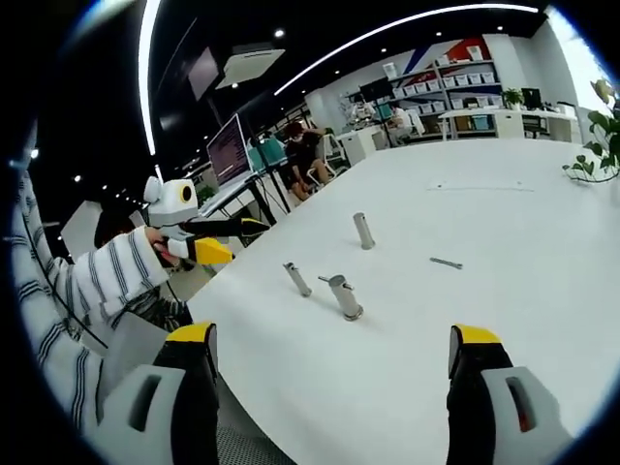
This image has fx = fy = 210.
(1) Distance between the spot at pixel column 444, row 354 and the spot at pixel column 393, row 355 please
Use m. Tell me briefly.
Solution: It's about 0.054 m.
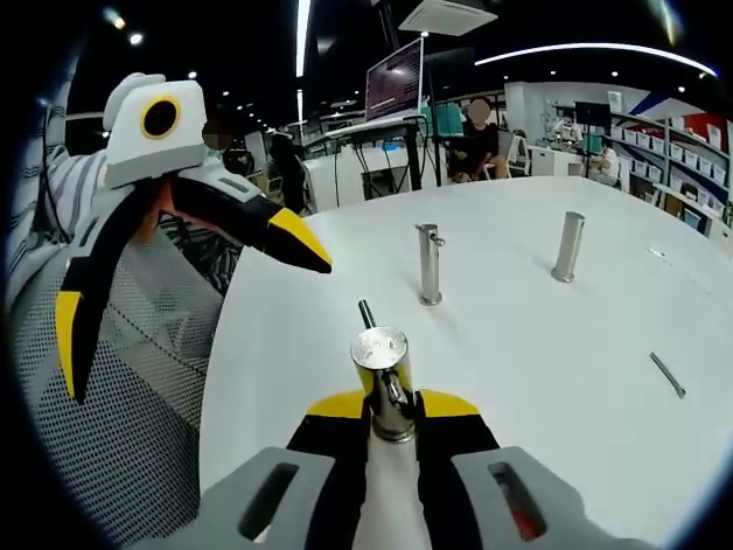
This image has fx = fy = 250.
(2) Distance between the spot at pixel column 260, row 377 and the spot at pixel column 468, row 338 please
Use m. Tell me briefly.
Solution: It's about 0.147 m.
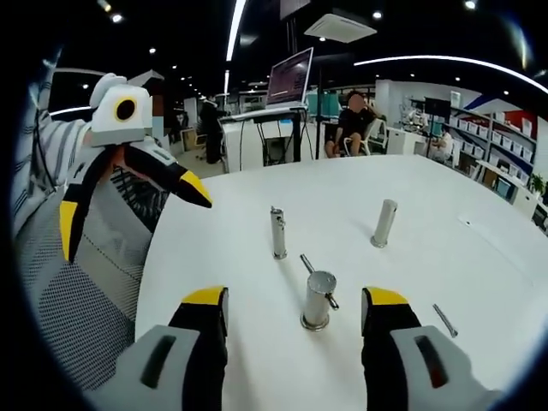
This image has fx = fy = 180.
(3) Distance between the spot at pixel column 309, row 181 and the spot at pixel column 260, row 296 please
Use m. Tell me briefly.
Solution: It's about 0.315 m.
